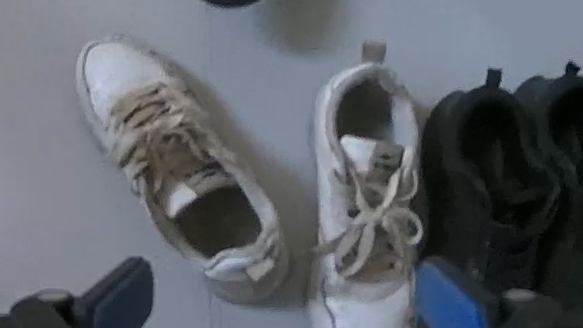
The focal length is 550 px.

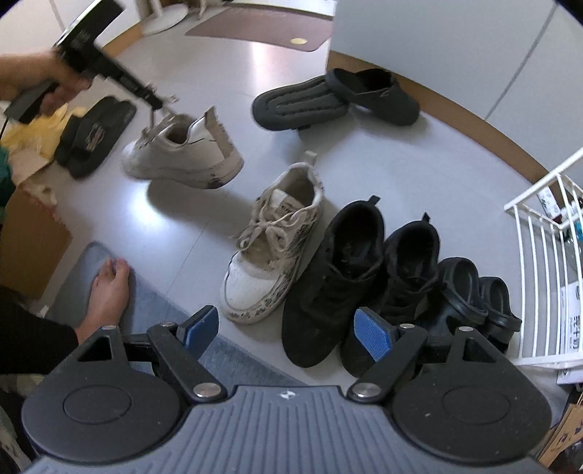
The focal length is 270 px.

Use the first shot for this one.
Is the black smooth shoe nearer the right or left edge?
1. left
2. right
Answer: 2
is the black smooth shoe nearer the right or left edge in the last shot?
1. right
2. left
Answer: 1
